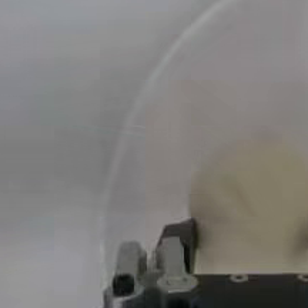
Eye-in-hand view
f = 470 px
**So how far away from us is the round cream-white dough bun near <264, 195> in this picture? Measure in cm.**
23

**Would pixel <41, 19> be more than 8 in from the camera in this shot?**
Yes.

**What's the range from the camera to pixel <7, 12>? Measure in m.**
0.26

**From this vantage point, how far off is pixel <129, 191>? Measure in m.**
0.25

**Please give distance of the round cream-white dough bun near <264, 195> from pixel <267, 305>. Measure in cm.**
9

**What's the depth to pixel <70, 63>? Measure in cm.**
26

